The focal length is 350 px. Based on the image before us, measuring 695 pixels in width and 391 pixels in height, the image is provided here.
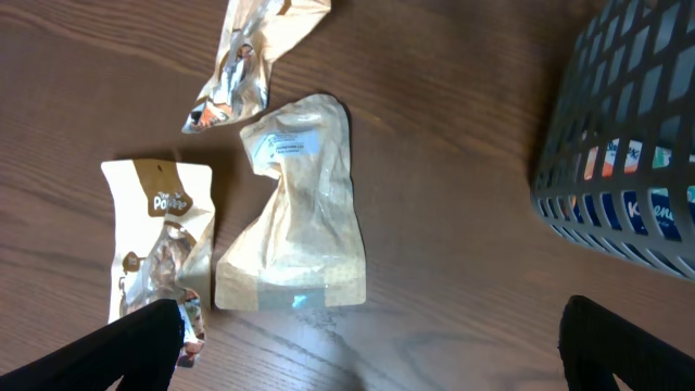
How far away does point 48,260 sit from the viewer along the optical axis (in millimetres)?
406

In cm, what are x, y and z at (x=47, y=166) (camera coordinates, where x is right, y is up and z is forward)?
(-35.6, 3.4, 41.1)

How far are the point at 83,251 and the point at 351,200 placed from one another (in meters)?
0.32

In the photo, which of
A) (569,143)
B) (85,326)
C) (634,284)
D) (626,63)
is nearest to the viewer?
(626,63)

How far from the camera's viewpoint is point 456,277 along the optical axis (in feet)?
1.23

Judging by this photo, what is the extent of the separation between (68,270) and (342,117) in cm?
36.1

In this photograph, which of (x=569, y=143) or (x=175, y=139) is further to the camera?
(x=175, y=139)

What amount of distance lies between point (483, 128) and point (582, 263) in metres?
0.18

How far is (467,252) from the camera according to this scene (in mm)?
376

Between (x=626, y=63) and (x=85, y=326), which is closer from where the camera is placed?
(x=626, y=63)

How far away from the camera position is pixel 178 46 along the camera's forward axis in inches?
16.07

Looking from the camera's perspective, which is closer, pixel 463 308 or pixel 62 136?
pixel 463 308

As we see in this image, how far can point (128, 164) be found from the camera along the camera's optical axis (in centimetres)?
37.7

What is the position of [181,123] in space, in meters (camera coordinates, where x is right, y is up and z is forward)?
(-0.192, 0.083, 0.403)

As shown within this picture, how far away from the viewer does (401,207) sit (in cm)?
38.3

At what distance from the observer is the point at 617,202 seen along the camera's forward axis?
199 mm

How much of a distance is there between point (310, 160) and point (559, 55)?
11.60 inches

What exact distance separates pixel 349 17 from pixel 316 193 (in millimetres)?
206

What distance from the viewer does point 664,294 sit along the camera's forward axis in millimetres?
361

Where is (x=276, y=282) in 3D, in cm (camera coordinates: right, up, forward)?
(-7.5, -9.0, 36.2)

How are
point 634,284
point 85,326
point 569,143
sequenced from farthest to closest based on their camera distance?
1. point 85,326
2. point 634,284
3. point 569,143

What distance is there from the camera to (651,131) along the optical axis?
179 mm

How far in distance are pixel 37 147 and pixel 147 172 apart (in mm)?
160
